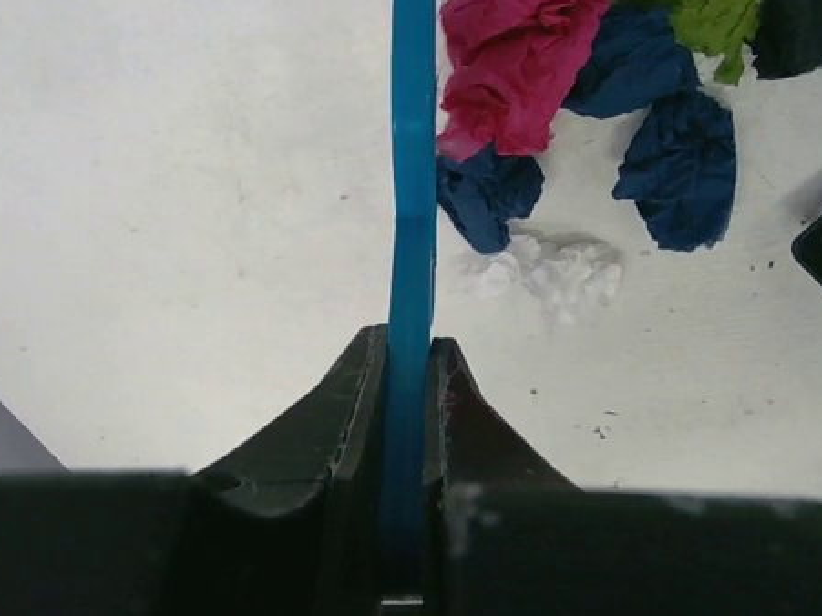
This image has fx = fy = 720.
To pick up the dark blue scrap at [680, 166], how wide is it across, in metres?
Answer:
0.039 metres
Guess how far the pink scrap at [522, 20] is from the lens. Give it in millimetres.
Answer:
217 millimetres
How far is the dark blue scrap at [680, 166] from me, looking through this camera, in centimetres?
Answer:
24.1 centimetres
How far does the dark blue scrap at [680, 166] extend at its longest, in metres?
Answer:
0.055 metres
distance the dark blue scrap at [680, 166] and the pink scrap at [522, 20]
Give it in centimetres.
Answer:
7.4 centimetres
